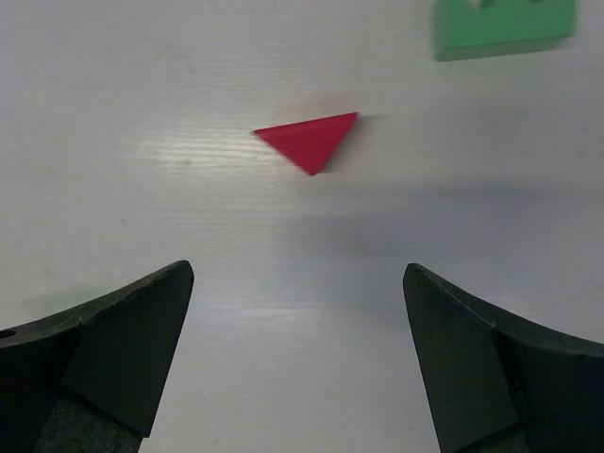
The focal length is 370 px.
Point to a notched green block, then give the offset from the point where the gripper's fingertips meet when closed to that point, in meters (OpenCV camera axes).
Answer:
(503,24), offset (0.100, -0.116, 0.029)

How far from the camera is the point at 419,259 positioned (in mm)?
234

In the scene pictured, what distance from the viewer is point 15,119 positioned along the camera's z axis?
0.821ft

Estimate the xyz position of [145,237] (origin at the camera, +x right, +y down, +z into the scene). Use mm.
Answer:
(-114, 9, 255)

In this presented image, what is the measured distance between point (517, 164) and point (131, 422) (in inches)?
8.81

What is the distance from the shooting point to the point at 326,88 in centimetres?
22.1

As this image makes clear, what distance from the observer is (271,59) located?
22.2 centimetres

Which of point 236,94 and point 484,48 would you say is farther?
point 236,94

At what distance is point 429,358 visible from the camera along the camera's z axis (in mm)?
116

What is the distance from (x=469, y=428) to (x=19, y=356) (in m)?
0.095

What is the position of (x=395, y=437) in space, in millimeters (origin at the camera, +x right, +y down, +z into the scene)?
(61, 152, 261)

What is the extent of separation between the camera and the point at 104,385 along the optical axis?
0.290 ft

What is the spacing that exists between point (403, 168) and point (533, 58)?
92mm

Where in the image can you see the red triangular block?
(310, 140)

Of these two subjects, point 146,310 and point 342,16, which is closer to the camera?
point 146,310

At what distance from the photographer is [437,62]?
210mm

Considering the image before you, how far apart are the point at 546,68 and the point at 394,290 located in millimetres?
155

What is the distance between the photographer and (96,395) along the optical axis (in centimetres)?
8.6

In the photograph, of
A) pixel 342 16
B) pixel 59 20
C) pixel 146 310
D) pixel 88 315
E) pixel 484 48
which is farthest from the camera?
pixel 59 20
